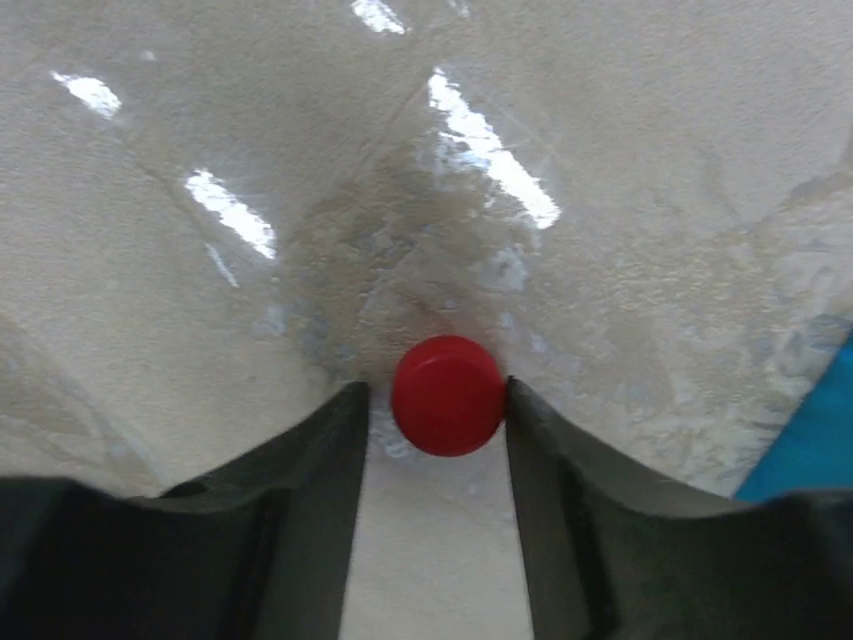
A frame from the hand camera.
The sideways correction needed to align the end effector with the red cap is 4mm to the right.
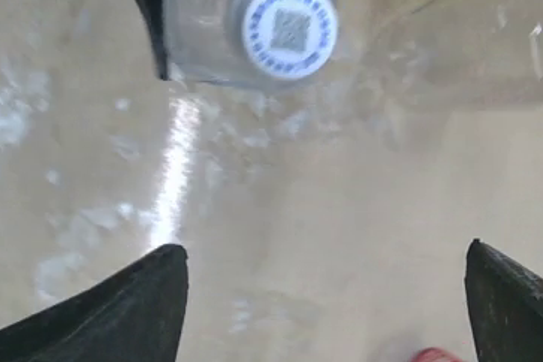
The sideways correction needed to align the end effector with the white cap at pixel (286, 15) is 12mm to the left.
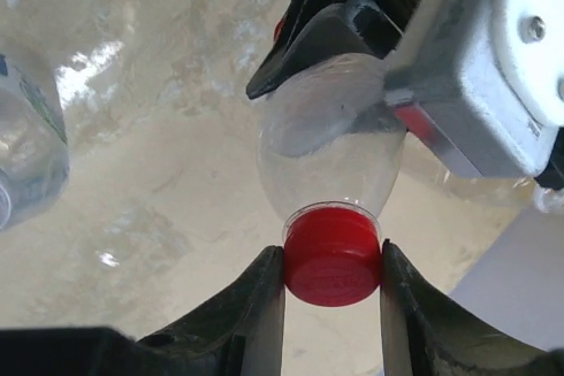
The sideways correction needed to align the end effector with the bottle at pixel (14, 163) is 133mm to the left.
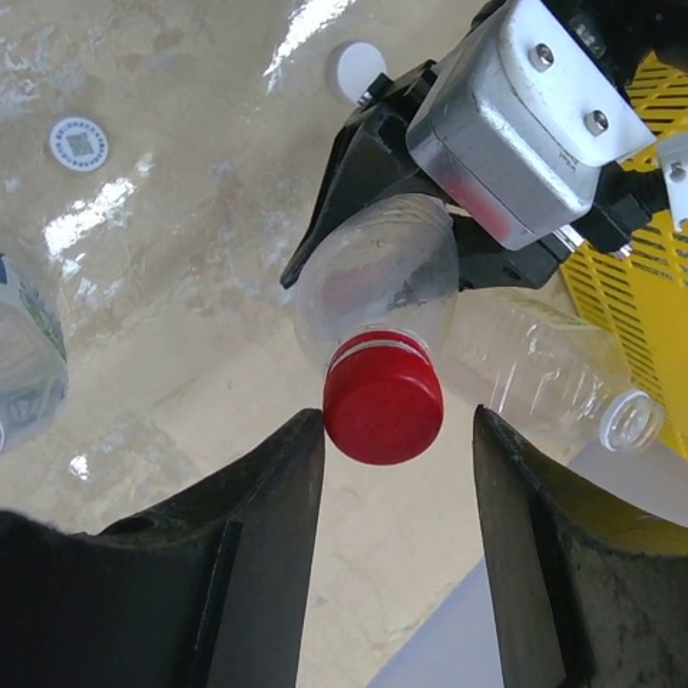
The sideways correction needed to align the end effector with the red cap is 3mm to the left.
